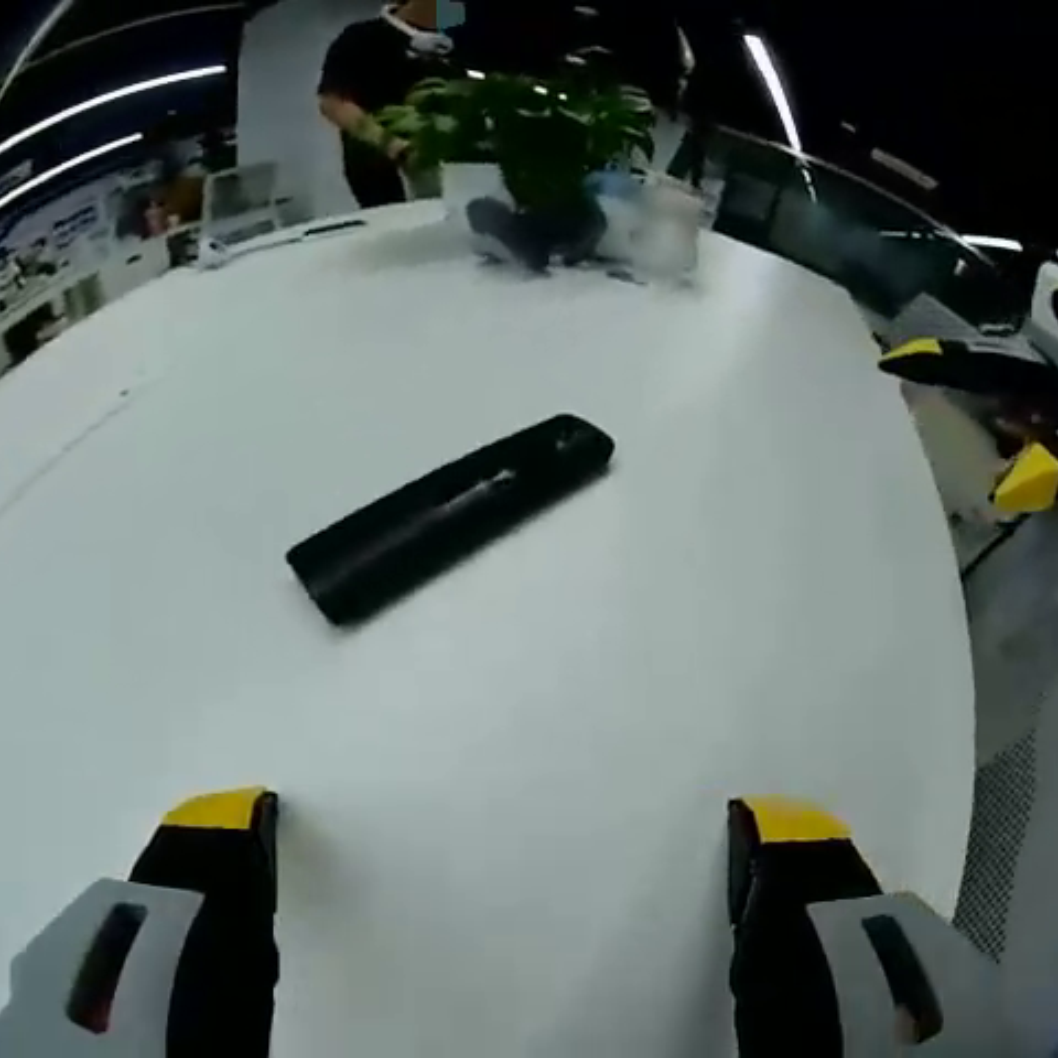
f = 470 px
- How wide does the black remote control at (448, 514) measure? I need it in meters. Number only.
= 0.038
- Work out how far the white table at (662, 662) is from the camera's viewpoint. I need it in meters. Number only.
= 0.159
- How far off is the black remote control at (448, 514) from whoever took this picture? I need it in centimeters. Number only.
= 17.9
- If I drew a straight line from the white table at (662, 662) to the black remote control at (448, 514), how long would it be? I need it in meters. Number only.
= 0.097
